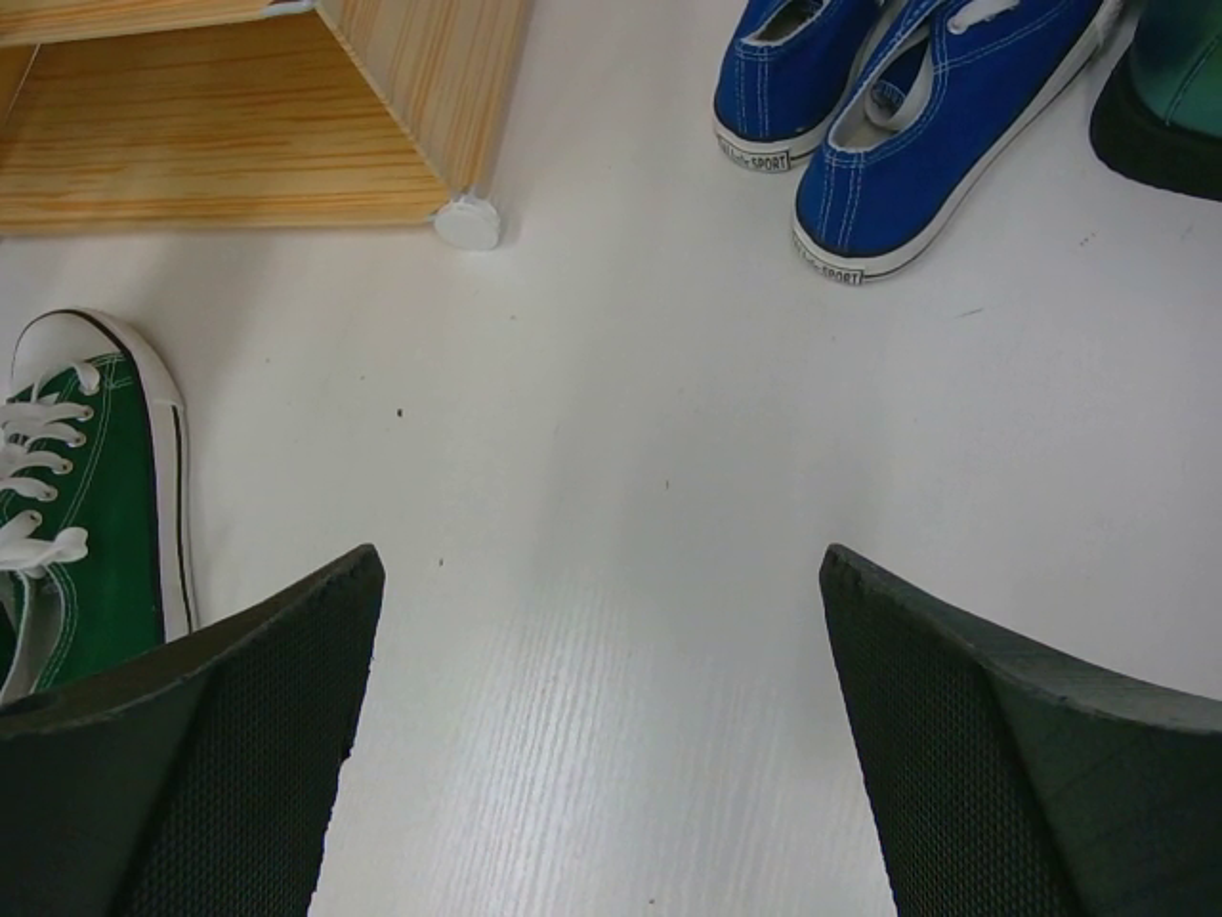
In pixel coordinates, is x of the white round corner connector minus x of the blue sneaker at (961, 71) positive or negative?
Negative.
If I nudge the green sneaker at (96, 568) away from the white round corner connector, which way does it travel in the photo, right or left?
Left.
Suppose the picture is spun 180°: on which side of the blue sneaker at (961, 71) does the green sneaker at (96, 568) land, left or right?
Right.
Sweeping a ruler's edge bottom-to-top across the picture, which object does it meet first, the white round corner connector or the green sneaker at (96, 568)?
The green sneaker.
